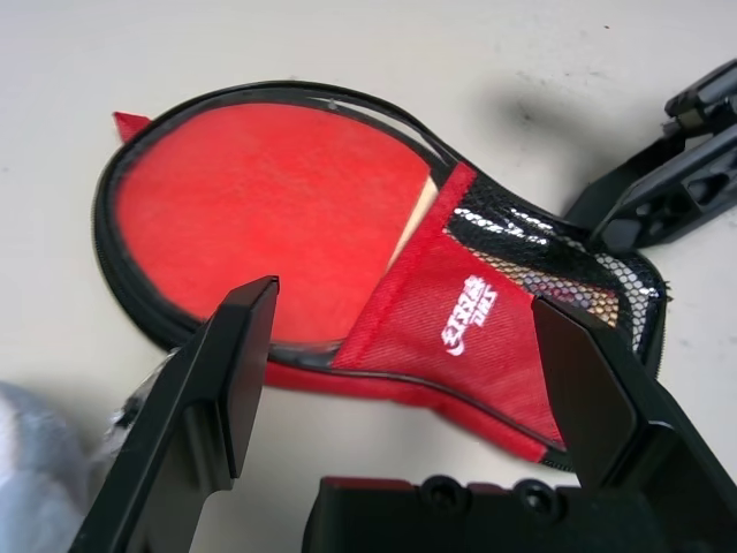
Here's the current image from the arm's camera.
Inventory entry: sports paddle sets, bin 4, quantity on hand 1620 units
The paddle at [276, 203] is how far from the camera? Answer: 23.3 cm
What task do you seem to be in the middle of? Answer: I seem to be reaching for or handling a paddle in a zippered case on a pale surface.
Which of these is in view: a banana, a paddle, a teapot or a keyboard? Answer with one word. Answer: Paddle
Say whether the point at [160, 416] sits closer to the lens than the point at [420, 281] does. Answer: Yes
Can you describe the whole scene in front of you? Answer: A red and black zippered case with a clear window and a mesh section lies on a pale surface, with a red-faced paddle inside it. Black gripper fingers reach in from the bottom of the view, and another black mechanical part touches the case from the right. Something pale and crinkled is partly visible at the lower left.
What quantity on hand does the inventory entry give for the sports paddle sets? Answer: 1620 units
